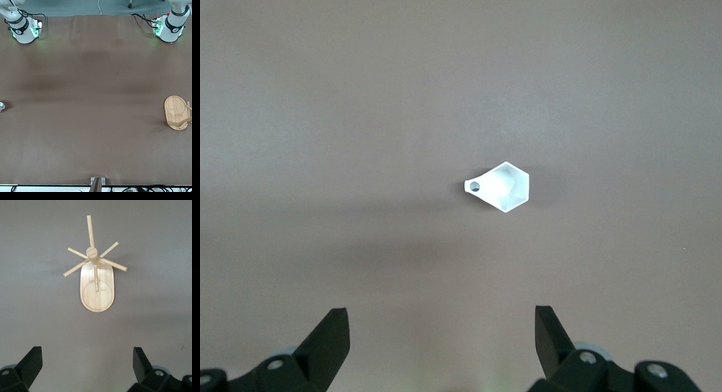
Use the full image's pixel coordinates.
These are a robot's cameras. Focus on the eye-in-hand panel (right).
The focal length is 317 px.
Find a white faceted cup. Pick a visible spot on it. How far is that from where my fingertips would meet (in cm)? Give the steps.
Where the fingertips would meet: at (441, 312), depth ≈ 16.4 cm
White faceted cup: at (503, 188), depth ≈ 59.8 cm
Ahead = object depth - fingertip depth = 59.8 - 16.4 = 43.4 cm
Right of the fingertips ≈ 8.8 cm
Down from the fingertips ≈ -7.7 cm
Straight-line distance = √(ahead² + right² + down²) = √(43.4² + 8.8² + (-7.7)²) = 44.9 cm
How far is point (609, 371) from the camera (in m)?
0.101
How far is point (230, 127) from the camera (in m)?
0.643
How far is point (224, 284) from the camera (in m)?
0.694
